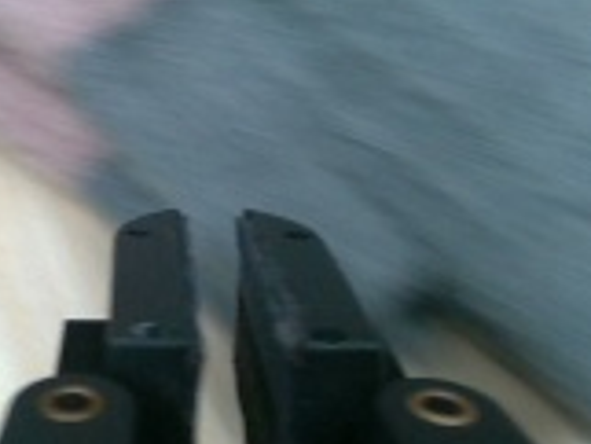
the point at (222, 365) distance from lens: 5.3 inches
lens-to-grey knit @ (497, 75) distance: 5.9 inches
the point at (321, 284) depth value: 3.2 inches
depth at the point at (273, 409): 2.9 inches
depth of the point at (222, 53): 6.3 inches
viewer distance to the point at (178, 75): 6.2 inches
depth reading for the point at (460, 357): 5.1 inches
